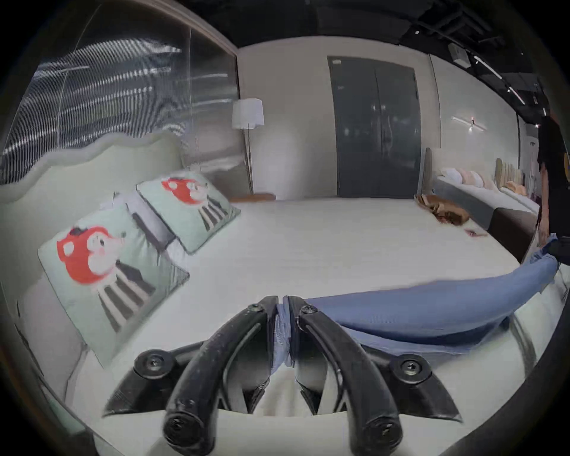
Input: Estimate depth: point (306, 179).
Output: Approx. 8.3 ft
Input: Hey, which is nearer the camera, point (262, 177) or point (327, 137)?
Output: Point (327, 137)
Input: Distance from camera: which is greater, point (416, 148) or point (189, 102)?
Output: Point (416, 148)
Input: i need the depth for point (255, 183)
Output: Approx. 8.6 ft
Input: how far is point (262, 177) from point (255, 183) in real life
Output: Approx. 0.5 ft
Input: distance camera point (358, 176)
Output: Approx. 7.8 ft
